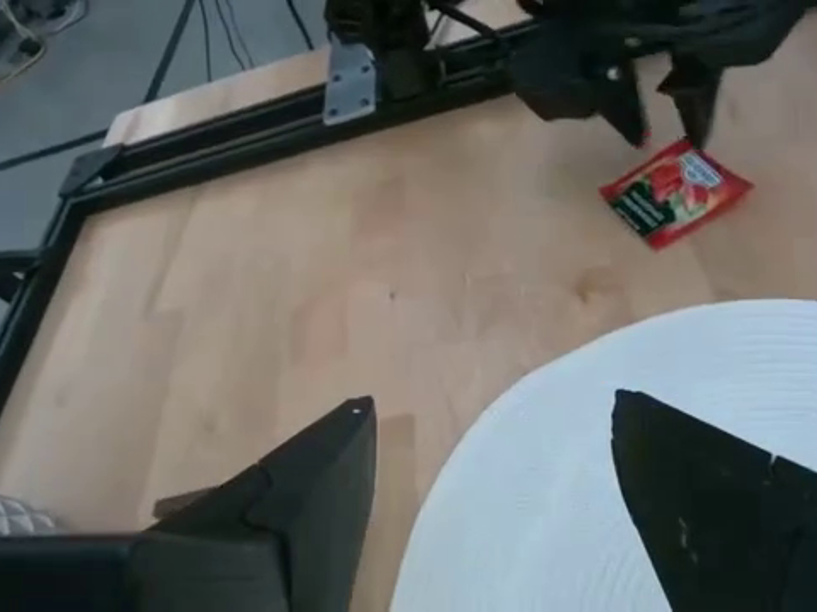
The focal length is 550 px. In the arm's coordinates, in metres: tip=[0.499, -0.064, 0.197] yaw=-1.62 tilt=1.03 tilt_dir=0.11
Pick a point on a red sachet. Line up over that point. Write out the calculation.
Red sachet: pixel (674, 191)
Spot straight below the gripper: (567, 595)
Offset right in the image ≈ 0.105 m
Offset up in the image ≈ 0.230 m
Image right, in the arm's axes = (cos(yaw), sin(yaw)) = (cos(-1.62), sin(-1.62)) = (-0.049, -0.999)
Image up, in the arm's axes = (-sin(yaw), cos(yaw)) = (0.999, -0.049)
Move = offset right × image right + offset up × image up = 0.105 × (-0.049, -0.999) + 0.230 × (0.999, -0.049) = (0.225, -0.116) m
Goal = tip + move = (0.499, -0.064) + (0.225, -0.116) = (0.724, -0.180) m
Distance to move = √(0.225² + (-0.116)²) = 0.253 m
Lined up before moving (within 0.02 m)? 0.253 ≥ 0.02, so no
